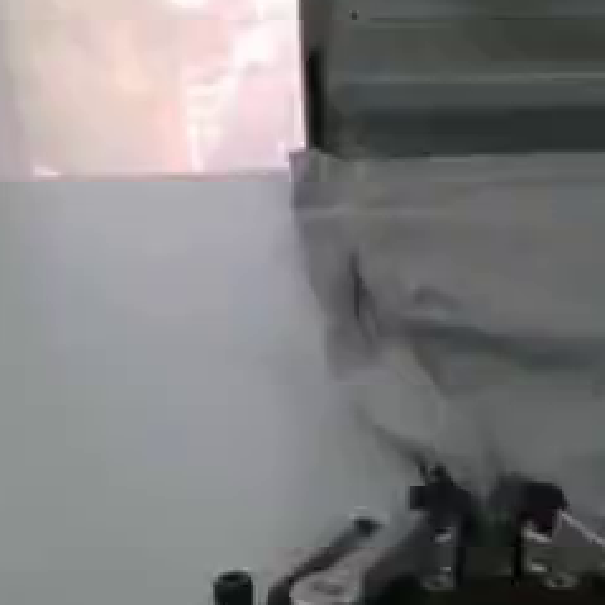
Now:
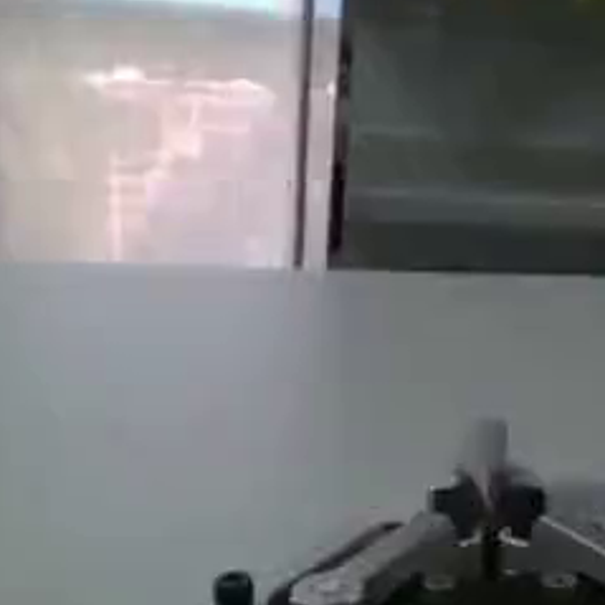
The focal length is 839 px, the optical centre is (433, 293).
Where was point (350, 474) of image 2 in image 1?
[128, 439]
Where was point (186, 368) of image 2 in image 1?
out of view
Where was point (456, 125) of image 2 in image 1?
out of view
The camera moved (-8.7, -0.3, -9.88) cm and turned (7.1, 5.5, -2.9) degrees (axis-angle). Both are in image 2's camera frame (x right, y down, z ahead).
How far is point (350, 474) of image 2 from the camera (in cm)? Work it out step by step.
Same point in image 1: (128, 439)
Lens distortion: small
Without the rotation = (128, 439) rotated by (-7.1, -5.5, 2.9) degrees = (12, 539)
Parallax in x = 12 - 350 = -338 px
Pixels from centre = 12 - 433 = -421 px
Depth = (focal length · move right - pixels from centre · move ahead) / parallax = (839 · (-8.7) - (-421) · (-9.88)) / (-338) = (-7299.3 - 4159.48) / (-338) = -11458.78 / (-338) = 33.9 cm
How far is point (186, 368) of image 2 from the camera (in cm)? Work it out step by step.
Same point in image 1: out of view, so can't triangulate
Depth ≈ 41.6 cm
